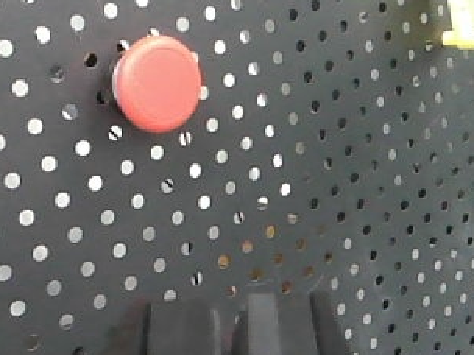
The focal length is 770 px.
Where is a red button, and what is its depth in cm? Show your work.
Pixel: (156, 77)
Edge pixels: (126, 116), (191, 51)
Apparent span = √((191 − 126)² + (116 − 51)²) = 92 px
True span ≈ 3.8 cm
Depth = focal length × true span / apparent span = 770 × 3.8 / 92 = 31.8 cm
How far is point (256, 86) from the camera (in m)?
0.370
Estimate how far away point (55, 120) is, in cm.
30.9
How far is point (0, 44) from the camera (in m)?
0.293
